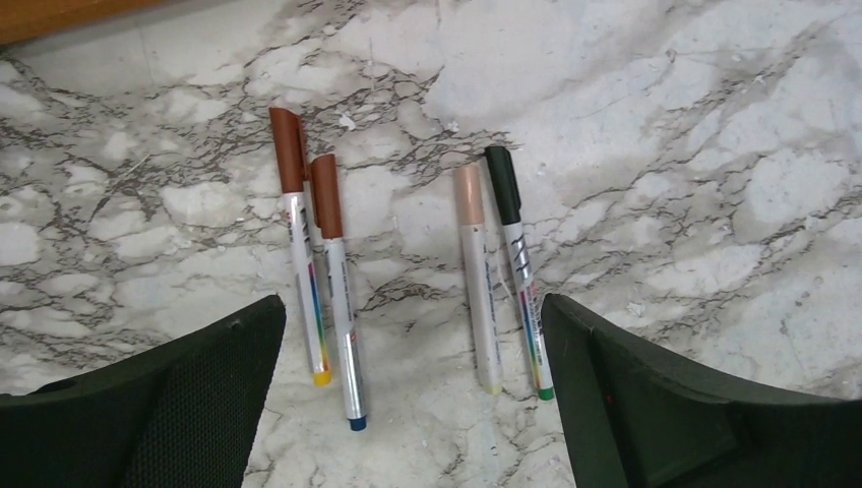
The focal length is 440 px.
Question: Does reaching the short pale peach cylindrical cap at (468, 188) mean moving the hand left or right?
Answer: right

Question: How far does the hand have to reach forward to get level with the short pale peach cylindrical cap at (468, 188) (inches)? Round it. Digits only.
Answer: 4

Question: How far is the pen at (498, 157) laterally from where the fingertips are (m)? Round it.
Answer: 0.04 to the right

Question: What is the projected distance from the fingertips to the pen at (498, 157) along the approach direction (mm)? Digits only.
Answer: 101

